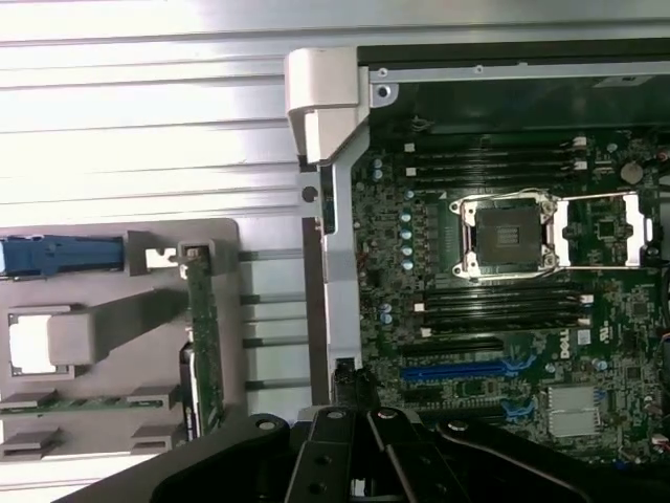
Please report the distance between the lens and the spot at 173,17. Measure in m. 0.368 metres.
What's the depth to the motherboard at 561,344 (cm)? 36.9 centimetres.
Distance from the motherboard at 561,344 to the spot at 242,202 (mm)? 316 millimetres.
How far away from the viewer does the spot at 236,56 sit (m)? 0.371 metres.
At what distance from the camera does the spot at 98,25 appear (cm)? 36.8 centimetres.
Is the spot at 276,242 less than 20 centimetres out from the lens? Nope.
